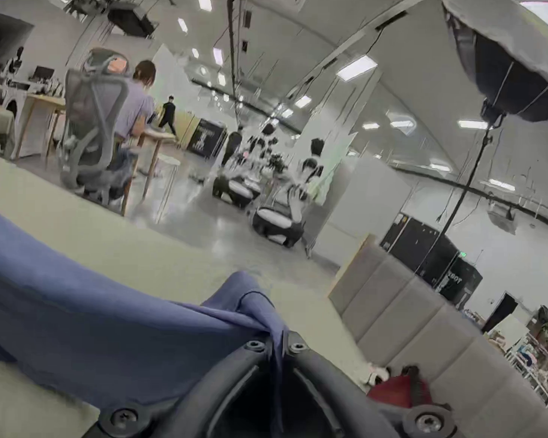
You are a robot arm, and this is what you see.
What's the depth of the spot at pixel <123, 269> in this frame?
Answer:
0.461 meters.
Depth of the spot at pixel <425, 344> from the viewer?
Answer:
0.453 meters.
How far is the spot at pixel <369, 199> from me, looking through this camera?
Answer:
2.606 meters.
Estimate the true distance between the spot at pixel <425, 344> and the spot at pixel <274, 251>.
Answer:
1.948 meters.
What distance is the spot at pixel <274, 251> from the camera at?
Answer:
2.349 meters.
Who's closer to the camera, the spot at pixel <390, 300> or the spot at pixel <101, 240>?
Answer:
The spot at pixel <101, 240>.
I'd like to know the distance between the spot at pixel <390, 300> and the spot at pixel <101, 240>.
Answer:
0.957 meters.
